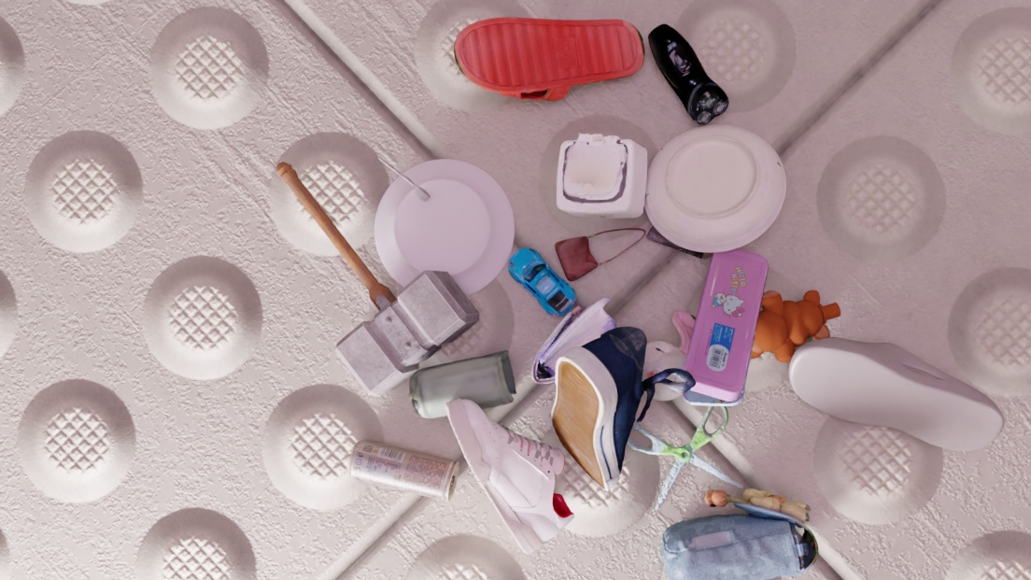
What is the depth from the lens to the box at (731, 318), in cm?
104.8
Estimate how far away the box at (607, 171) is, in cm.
108.2
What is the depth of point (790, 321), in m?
1.070
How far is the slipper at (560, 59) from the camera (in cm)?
111.7
